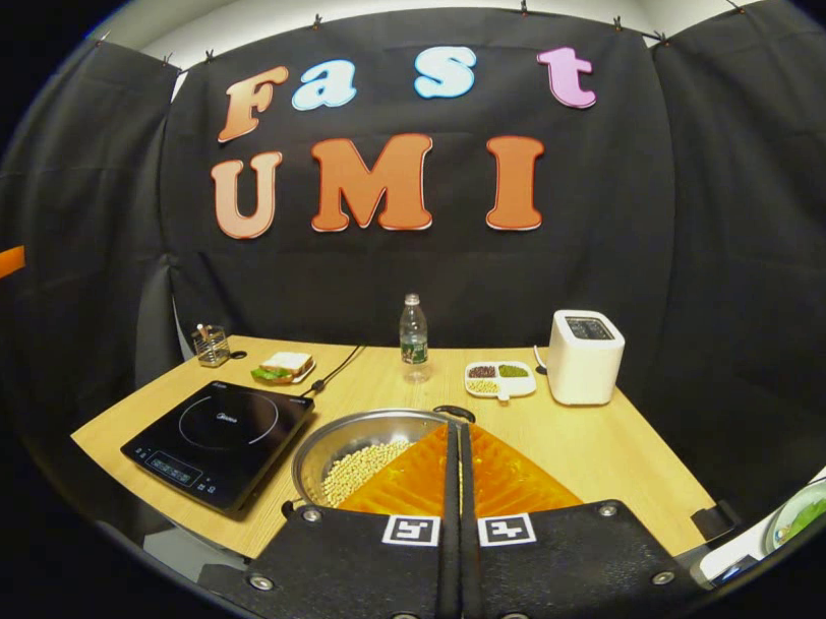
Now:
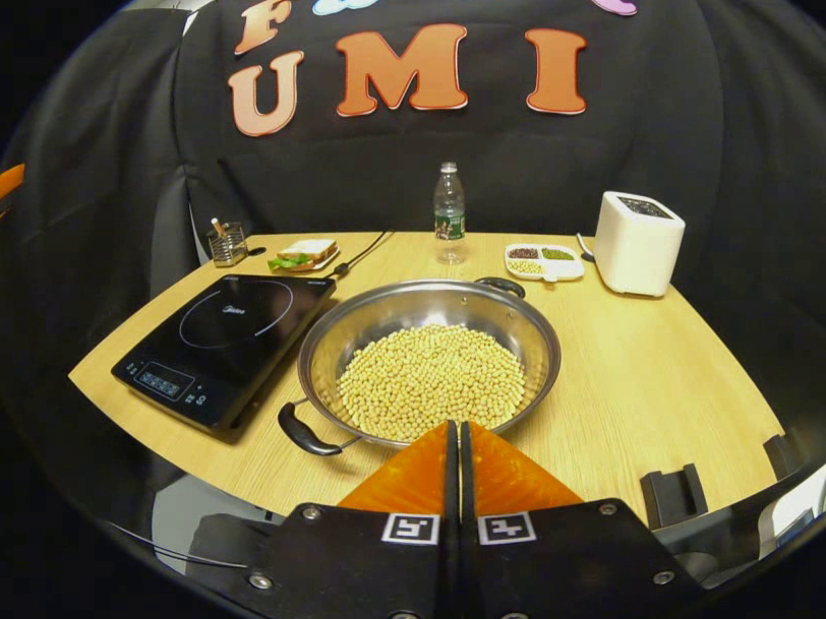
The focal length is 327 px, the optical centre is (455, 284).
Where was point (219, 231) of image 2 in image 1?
[203, 334]
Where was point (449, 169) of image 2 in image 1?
[412, 301]
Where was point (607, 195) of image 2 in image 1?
[557, 315]
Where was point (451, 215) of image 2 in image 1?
[415, 343]
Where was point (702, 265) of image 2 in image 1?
[656, 358]
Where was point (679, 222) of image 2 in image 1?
[619, 340]
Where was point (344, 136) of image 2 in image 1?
[318, 250]
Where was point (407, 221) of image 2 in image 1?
[376, 337]
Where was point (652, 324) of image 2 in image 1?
[595, 429]
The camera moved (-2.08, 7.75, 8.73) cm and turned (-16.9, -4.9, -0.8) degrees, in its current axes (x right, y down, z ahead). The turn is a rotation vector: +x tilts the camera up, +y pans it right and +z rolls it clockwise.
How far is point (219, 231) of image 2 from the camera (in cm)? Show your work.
In image 1: (203, 334)
Lens distortion: too large to triangulate
Depth: about 60.2 cm
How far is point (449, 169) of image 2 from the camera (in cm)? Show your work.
In image 1: (412, 301)
Lens distortion: too large to triangulate
Depth: about 59.4 cm
